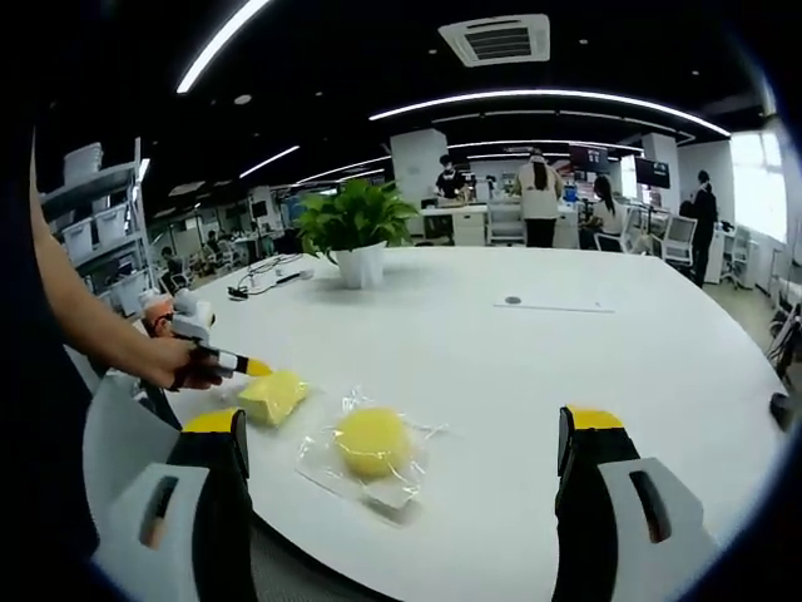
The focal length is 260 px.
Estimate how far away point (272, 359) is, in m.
0.480
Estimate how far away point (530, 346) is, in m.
0.412
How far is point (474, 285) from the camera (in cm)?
70.6
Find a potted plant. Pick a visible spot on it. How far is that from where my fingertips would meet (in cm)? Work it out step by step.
Where the fingertips would meet: at (424, 404), depth ≈ 12.8 cm
Potted plant: at (352, 225), depth ≈ 71.4 cm
Forward = object depth − fingertip depth = 71.4 − 12.8 = 58.6 cm
Right of the fingertips ≈ -15.2 cm
Down from the fingertips ≈ -25.5 cm
Total distance = √(forward² + right² + down²) = √(58.6² + (-15.2)² + (-25.5)²) = 65.7 cm
